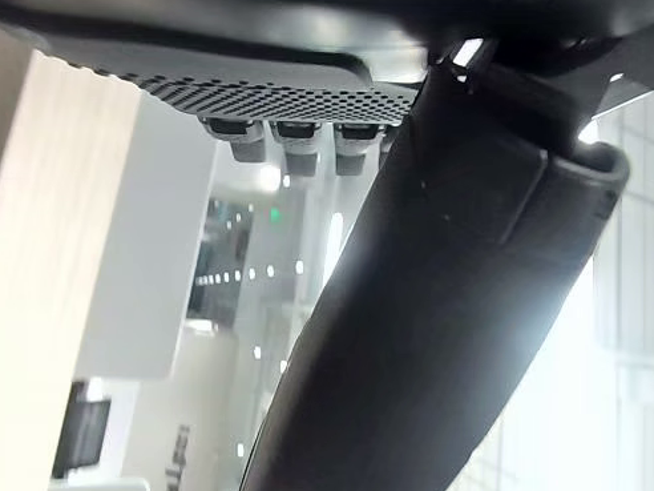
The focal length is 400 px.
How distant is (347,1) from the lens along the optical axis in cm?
4.2

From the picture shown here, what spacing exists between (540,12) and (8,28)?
0.202 ft

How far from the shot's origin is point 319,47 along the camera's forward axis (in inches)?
2.04

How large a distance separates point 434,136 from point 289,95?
3.5cm

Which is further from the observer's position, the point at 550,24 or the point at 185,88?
the point at 185,88

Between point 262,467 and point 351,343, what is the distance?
1.08 inches

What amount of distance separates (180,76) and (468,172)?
0.152 feet

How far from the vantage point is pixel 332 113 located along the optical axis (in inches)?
3.41

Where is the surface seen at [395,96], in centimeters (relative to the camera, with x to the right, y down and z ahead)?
(1.2, -2.7, 7.1)

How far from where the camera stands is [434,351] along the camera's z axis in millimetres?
53

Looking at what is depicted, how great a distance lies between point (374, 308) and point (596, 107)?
0.128ft

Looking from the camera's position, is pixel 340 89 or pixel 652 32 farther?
pixel 340 89

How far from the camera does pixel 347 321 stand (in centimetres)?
5.4

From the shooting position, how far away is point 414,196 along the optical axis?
0.161 ft

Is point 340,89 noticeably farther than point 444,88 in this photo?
Yes

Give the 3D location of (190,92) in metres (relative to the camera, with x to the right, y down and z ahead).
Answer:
(-0.025, -0.028, 0.075)

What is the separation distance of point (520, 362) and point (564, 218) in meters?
0.021

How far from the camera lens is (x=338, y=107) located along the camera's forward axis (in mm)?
81

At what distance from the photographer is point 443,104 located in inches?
1.91

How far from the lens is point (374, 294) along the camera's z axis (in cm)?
5.3

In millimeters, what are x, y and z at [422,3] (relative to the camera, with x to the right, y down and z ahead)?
(10, -26, 42)
